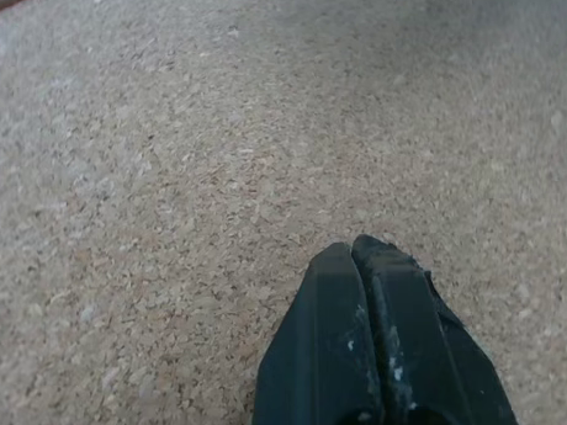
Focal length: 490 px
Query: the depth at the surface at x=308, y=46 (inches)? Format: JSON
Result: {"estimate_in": 6.6}
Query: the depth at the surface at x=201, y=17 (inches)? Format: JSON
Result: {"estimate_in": 7.1}
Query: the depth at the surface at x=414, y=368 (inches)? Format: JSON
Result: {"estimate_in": 2.3}
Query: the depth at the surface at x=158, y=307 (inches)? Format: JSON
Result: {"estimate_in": 4.0}
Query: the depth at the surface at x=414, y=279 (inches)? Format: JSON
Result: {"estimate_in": 3.1}
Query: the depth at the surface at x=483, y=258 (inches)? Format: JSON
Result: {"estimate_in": 4.3}
